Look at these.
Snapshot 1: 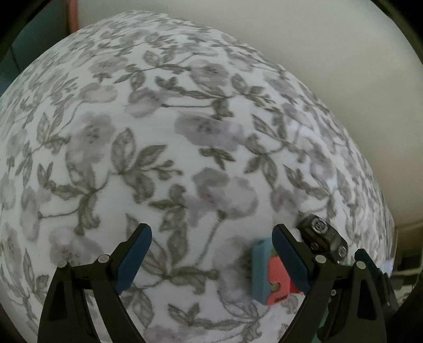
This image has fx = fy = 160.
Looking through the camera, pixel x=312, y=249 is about 145 mm away.
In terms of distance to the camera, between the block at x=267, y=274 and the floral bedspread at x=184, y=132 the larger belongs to the floral bedspread.
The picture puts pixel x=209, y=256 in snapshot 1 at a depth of 136 mm.
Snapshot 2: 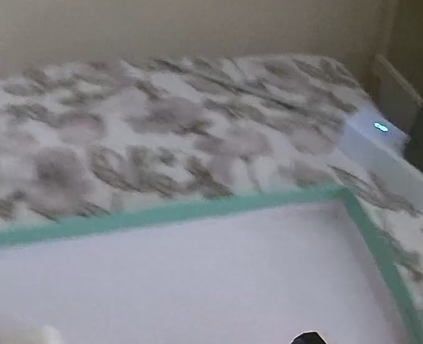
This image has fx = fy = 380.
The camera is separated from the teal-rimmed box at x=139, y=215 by 241 mm.
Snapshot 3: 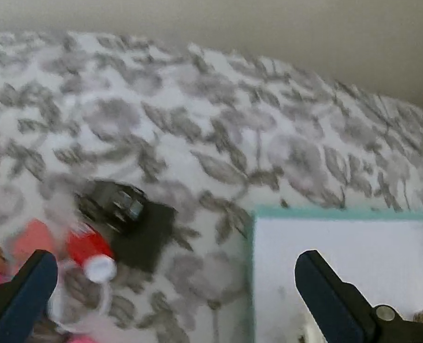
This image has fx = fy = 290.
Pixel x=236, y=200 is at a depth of 271 mm.
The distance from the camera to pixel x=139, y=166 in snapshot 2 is 308 mm.
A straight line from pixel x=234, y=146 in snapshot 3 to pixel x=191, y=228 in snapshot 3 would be 105 mm long.
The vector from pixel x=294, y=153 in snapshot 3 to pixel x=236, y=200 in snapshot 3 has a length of 93 mm.
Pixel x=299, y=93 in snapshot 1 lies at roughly 256 mm from the camera.
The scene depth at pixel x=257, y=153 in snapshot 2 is 335 mm.
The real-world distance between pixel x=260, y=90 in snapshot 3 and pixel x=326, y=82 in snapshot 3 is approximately 134 mm.
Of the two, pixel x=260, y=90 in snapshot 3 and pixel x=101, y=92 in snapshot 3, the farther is pixel x=260, y=90 in snapshot 3.
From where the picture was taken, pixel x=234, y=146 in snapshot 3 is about 308 mm away.
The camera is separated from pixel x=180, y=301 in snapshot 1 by 116 mm.
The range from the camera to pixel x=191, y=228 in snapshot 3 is 247 mm.
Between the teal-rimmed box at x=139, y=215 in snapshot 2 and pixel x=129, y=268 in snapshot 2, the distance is 35 mm.
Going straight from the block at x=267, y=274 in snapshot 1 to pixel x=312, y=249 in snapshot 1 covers 66 mm.
